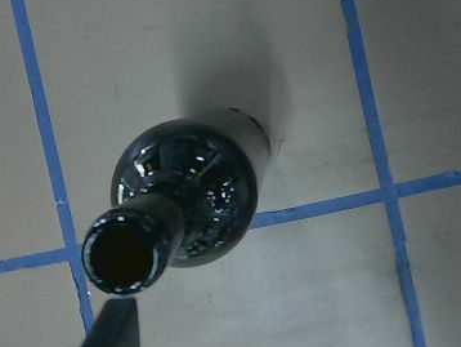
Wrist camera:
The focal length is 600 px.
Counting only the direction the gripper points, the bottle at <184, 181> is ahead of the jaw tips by 106 millimetres.
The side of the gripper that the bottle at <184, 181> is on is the left.
